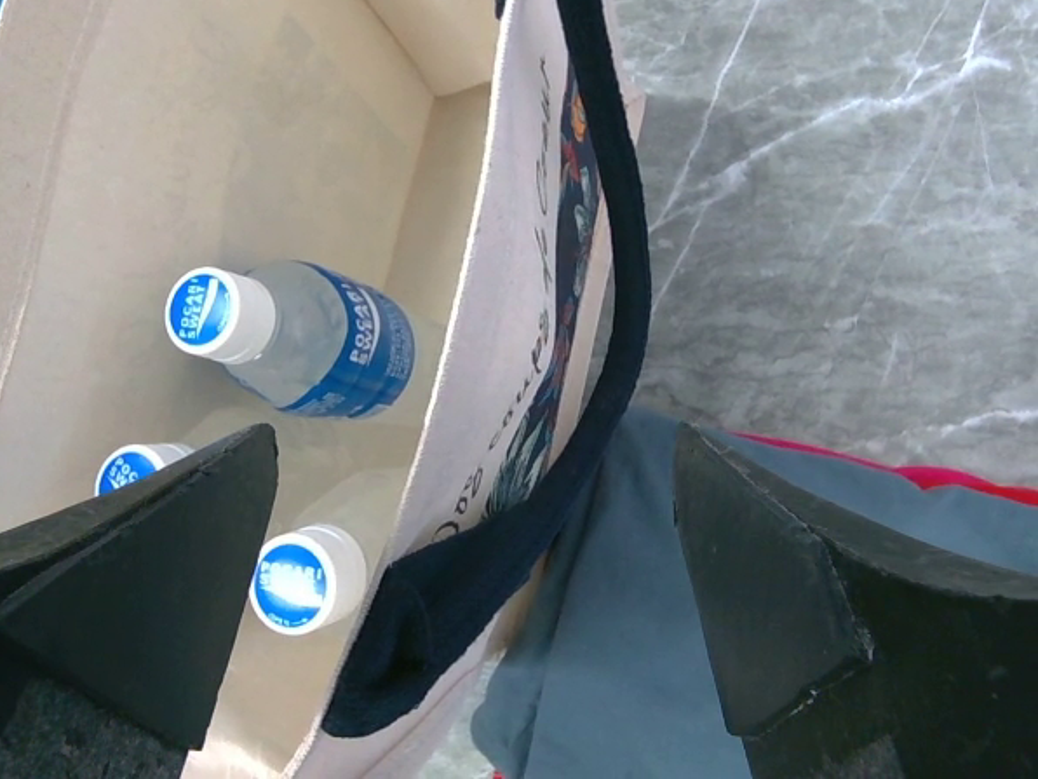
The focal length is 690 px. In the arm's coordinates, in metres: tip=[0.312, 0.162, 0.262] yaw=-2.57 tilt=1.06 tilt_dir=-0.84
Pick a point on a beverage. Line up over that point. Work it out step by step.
Beverage: pixel (312, 338)
Where the gripper would land: (565, 454)
Error right in the image ~ -0.087 m
Error up in the image ~ 0.042 m
Image right, in the arm's axes = (cos(yaw), sin(yaw)) = (cos(-2.57), sin(-2.57)) = (-0.841, -0.541)
Image up, in the arm's axes = (-sin(yaw), cos(yaw)) = (0.541, -0.841)
Move = error right * image right + error up * image up = -0.087 * (-0.841, -0.541) + 0.042 * (0.541, -0.841) = (0.096, 0.012) m
New position = tip + move = (0.312, 0.162) + (0.096, 0.012) = (0.408, 0.174) m
Length of the move = sqrt(0.096**2 + 0.012**2) = 0.097 m
Lined up before moving (within 0.02 m)? 0.097 >= 0.02, so no
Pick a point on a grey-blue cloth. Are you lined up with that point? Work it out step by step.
Grey-blue cloth: pixel (603, 690)
Where the gripper would land: (565, 454)
Error right in the image ~ 0.000 m
Error up in the image ~ -0.111 m
Image right, in the arm's axes = (cos(yaw), sin(yaw)) = (cos(-2.57), sin(-2.57)) = (-0.841, -0.541)
Image up, in the arm's axes = (-sin(yaw), cos(yaw)) = (0.541, -0.841)
Move = error right * image right + error up * image up = 0.000 * (-0.841, -0.541) + (-0.111) * (0.541, -0.841) = (-0.060, 0.093) m
New position = tip + move = (0.312, 0.162) + (-0.060, 0.093) = (0.252, 0.255) m
Length of the move = sqrt((-0.060)**2 + 0.093**2) = 0.111 m
Lined up (within 0.02 m)? 0.111 >= 0.02, so no
